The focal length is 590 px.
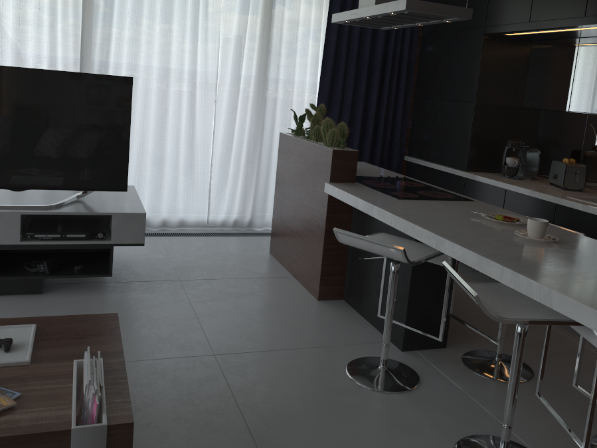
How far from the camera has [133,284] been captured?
374 cm

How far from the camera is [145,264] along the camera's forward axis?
4.14m

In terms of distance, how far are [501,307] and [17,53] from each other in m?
3.98

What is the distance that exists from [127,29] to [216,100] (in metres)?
0.92

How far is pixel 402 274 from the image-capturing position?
3145 millimetres

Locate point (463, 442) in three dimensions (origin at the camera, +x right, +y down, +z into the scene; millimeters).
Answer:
(646, 847, 2388)

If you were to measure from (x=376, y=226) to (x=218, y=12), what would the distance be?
2518 millimetres

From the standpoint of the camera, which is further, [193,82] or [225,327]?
[193,82]

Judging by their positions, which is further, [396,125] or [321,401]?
[396,125]

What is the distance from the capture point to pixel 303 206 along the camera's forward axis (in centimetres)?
401

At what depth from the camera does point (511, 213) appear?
123 inches

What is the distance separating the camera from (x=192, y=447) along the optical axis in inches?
86.9

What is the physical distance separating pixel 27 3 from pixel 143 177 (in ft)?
5.28

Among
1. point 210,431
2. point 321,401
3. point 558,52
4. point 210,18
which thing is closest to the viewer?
point 210,431

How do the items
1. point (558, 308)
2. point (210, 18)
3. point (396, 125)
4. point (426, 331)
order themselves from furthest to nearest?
point (396, 125), point (210, 18), point (426, 331), point (558, 308)

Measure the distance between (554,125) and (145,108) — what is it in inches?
132

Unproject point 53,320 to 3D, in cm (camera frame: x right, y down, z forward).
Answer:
(-95, 37, 232)

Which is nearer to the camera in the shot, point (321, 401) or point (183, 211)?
point (321, 401)

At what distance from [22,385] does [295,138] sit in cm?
268

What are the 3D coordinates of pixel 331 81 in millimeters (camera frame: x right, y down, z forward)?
(294, -1285, 5207)

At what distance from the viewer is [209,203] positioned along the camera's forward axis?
518 centimetres

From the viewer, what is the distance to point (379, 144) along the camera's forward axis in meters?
5.51

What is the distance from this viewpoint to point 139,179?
491 cm
